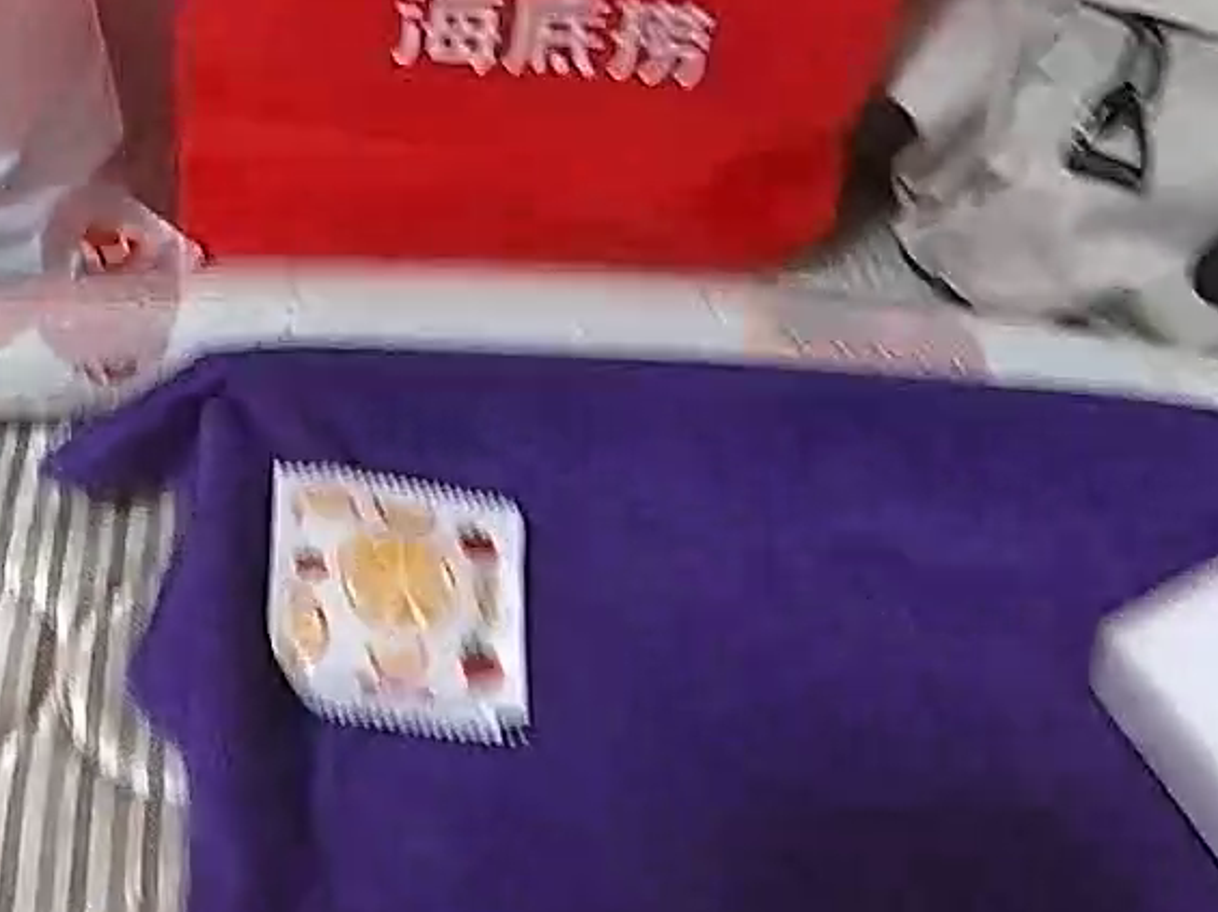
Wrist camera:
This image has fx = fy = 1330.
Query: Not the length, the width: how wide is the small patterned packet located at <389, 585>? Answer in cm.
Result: Probably around 6.4 centimetres.
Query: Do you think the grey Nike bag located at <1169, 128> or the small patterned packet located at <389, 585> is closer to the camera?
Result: The small patterned packet is closer.
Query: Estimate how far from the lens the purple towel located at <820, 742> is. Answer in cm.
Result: About 32.5 centimetres from the camera.
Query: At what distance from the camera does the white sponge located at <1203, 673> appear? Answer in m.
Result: 0.313 metres from the camera.
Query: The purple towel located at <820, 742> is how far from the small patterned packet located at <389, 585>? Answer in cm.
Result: I'd say 11.5 centimetres.
